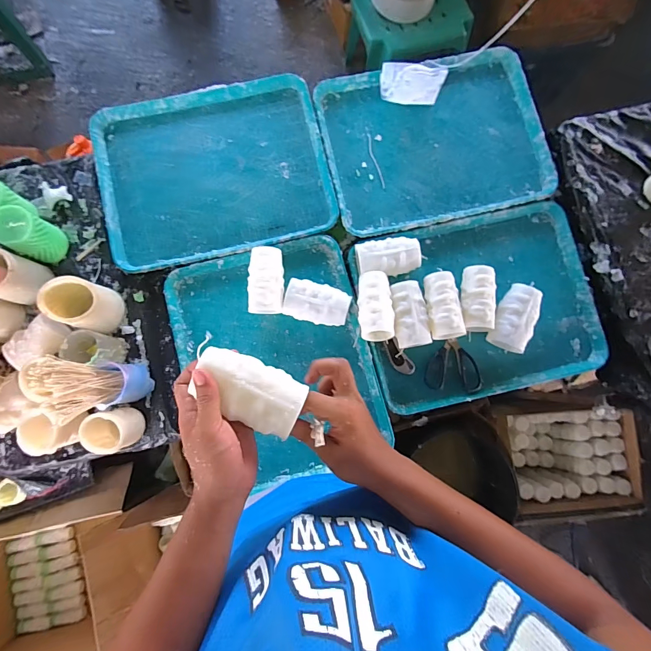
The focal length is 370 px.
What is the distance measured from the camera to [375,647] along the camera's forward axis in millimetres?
274

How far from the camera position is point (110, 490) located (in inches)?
43.31

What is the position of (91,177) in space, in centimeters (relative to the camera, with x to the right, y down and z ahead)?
(-46.5, -29.4, 73.2)

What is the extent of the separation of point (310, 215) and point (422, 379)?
38.8 centimetres

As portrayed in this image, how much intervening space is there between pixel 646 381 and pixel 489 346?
281 mm

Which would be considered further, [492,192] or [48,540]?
[48,540]

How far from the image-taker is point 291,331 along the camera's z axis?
705mm

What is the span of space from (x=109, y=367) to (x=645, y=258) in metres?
0.98

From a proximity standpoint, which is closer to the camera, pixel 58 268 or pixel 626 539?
pixel 58 268

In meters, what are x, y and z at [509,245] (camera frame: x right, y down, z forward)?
(0.367, -0.161, 0.735)

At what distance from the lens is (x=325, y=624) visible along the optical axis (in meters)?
0.27

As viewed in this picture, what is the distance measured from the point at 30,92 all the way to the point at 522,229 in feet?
6.25

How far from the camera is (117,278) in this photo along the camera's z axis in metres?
0.71

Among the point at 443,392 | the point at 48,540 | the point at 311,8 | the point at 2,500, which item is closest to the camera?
the point at 443,392

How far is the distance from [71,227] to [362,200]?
0.57 meters

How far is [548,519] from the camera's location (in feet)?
3.72

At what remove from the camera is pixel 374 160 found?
2.467 feet

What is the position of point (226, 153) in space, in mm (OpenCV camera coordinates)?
(-199, -346, 741)

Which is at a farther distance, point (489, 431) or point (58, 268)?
point (489, 431)

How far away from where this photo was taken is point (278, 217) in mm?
733

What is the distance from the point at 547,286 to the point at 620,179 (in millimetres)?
250

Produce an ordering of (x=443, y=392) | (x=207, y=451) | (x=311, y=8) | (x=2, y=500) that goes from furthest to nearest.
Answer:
(x=311, y=8) > (x=2, y=500) > (x=443, y=392) > (x=207, y=451)

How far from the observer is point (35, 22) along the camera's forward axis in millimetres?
1541
